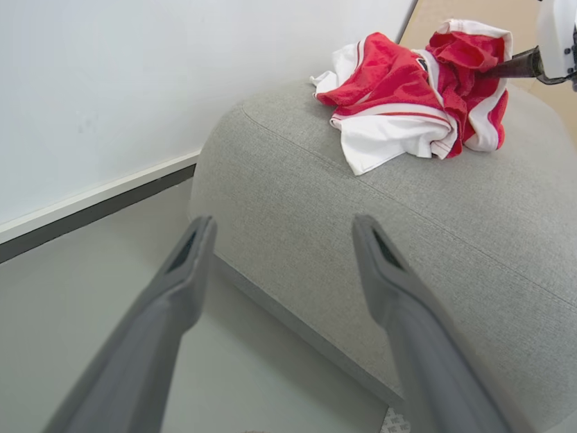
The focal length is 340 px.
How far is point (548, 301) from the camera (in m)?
0.32
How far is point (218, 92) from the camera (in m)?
0.75
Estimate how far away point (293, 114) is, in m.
0.44
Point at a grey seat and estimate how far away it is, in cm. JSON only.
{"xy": [489, 220], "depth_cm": 35.9}
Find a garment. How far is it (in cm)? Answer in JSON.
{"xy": [416, 98], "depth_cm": 38.2}
